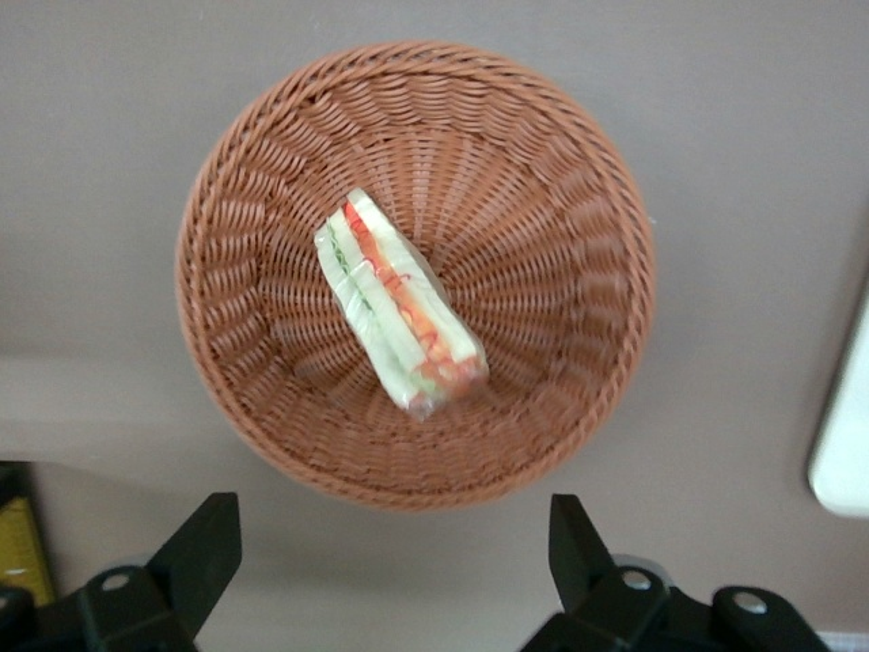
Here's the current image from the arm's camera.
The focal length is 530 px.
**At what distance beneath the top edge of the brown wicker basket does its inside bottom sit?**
Approx. 4 cm

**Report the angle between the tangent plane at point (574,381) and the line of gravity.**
Approx. 29°

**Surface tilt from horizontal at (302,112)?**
Approx. 61°

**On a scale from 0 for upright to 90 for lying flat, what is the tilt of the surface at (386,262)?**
Approx. 41°

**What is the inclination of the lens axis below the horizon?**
Approx. 73°

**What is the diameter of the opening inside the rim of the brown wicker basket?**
Approx. 27 cm

